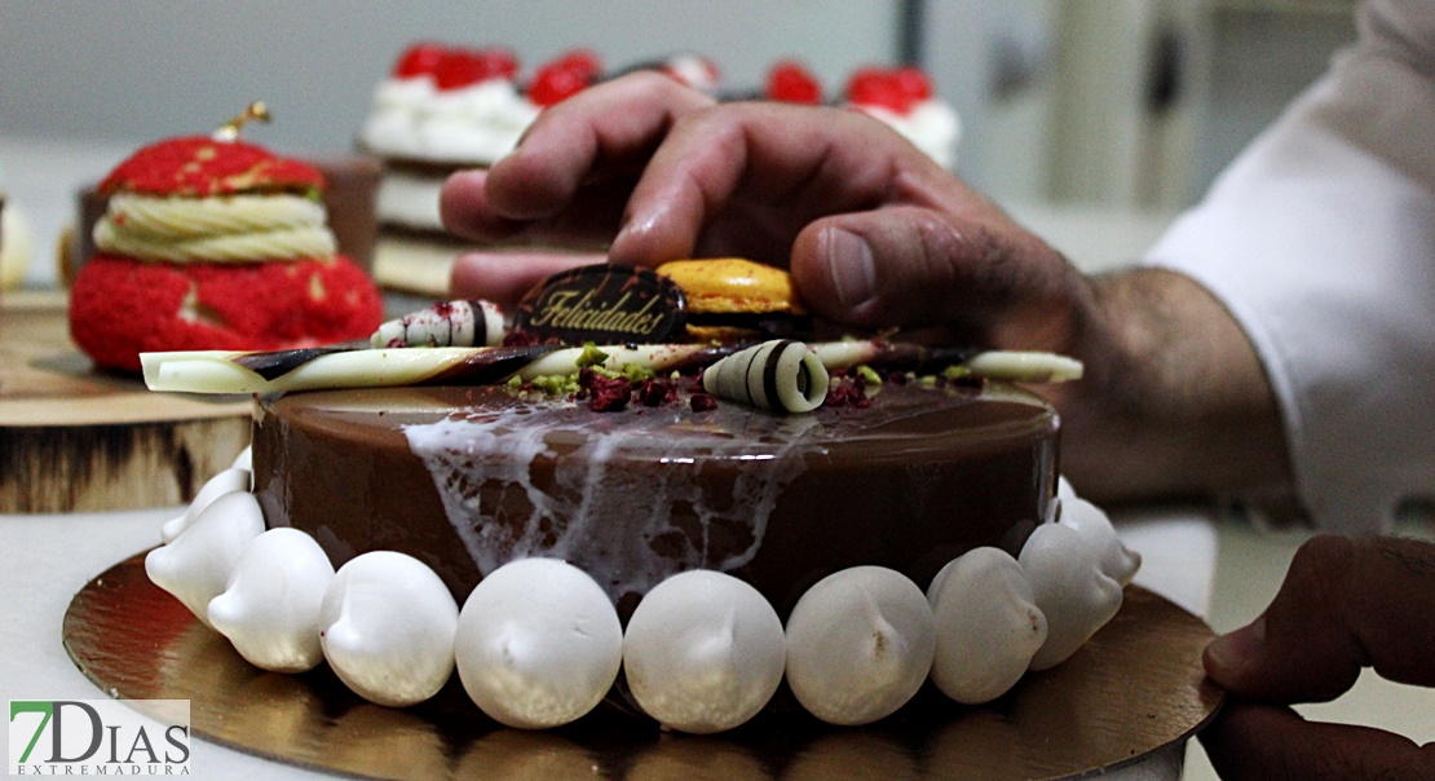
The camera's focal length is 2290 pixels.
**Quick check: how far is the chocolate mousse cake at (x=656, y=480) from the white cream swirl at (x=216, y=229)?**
27 cm.

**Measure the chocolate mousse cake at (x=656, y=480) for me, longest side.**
16 cm.

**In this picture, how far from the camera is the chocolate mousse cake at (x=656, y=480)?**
46 cm.

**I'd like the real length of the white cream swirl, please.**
7 cm.

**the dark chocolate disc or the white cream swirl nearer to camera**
The dark chocolate disc.

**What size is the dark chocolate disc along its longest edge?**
4 cm.

